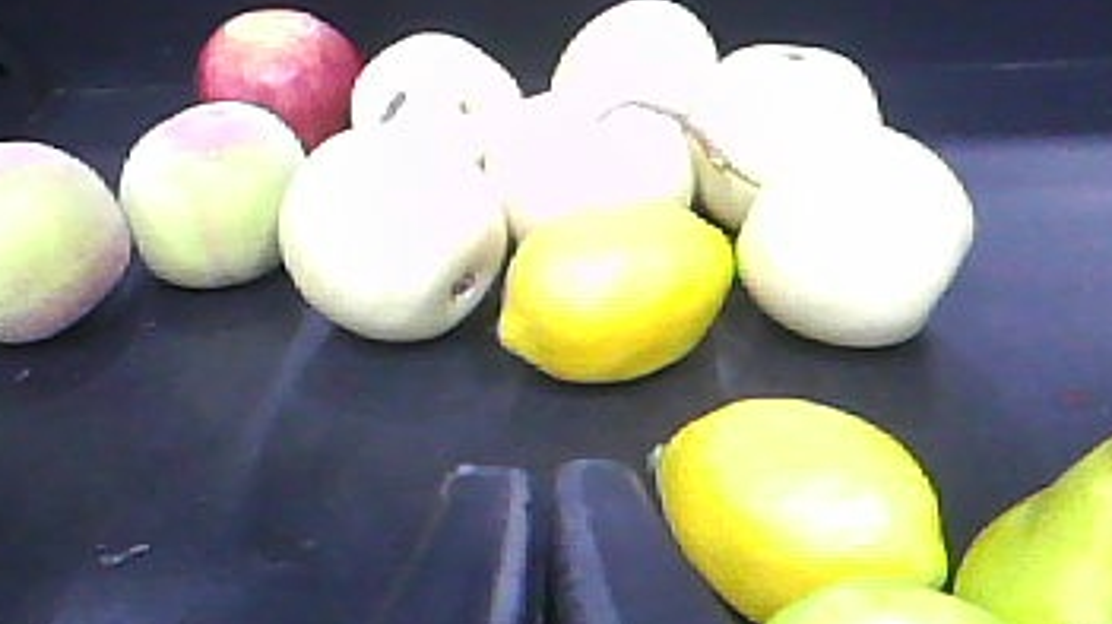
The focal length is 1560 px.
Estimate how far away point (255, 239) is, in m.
0.643
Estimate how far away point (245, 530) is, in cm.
52.4
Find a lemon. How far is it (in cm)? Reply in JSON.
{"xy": [609, 296], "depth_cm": 54.9}
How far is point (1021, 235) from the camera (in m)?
0.651
